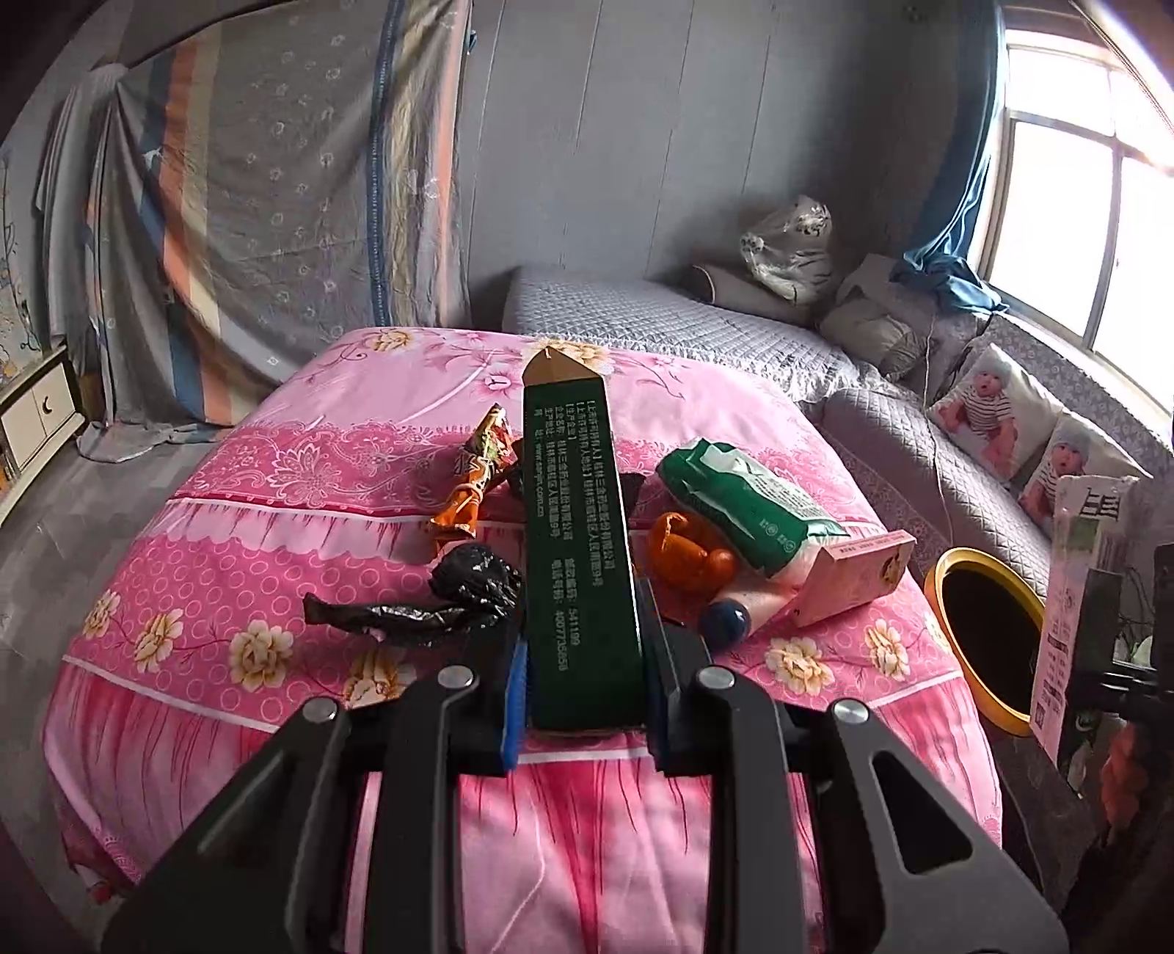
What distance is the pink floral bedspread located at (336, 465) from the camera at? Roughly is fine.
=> about 0.36 m
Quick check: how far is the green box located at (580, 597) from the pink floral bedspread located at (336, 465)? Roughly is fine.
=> about 0.34 m
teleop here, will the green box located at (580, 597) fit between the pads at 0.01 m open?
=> no
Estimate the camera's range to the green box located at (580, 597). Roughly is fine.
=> about 0.10 m
